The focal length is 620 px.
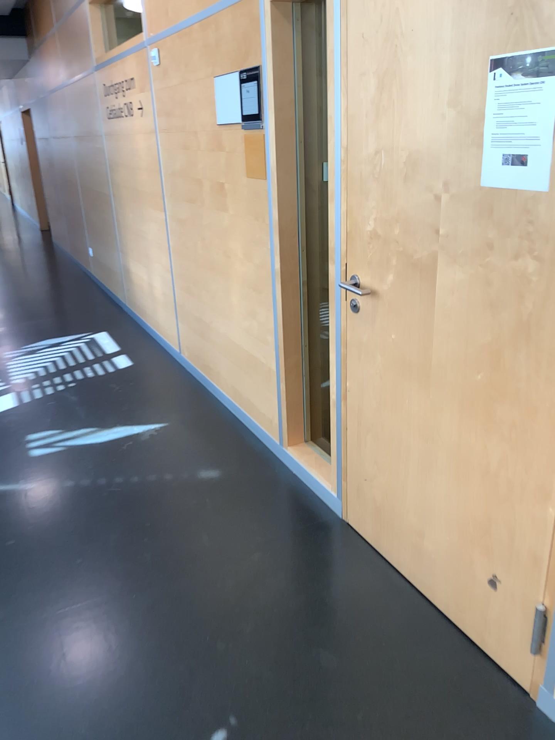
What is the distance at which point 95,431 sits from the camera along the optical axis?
3455 millimetres

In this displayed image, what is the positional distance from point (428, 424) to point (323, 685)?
838mm

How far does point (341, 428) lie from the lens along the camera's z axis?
2438 millimetres

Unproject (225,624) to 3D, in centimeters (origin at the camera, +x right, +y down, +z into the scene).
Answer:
(-17, 88, 206)

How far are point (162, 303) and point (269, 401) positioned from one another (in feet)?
5.82

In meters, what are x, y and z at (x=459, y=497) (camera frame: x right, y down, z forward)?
(0.56, 0.41, 1.88)

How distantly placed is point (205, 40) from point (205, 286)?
1.27 m

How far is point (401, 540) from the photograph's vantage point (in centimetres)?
222

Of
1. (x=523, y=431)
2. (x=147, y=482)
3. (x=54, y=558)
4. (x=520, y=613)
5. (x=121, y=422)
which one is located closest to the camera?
(x=523, y=431)

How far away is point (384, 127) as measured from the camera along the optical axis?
186 cm

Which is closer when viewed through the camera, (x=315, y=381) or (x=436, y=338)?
(x=436, y=338)

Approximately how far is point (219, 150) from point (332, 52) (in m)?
1.14

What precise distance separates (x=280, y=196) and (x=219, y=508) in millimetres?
1374

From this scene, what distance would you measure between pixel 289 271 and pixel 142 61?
2200 millimetres

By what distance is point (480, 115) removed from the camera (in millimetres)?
1512

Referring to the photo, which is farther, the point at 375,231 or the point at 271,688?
the point at 375,231

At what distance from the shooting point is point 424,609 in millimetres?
2098

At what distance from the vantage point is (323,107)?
2.23m

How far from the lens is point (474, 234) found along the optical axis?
161 cm

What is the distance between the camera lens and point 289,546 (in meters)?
2.44

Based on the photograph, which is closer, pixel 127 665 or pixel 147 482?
pixel 127 665

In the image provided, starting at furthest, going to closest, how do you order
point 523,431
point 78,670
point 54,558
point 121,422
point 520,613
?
point 121,422
point 54,558
point 78,670
point 520,613
point 523,431

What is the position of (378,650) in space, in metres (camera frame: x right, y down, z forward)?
(0.32, 0.91, 1.94)
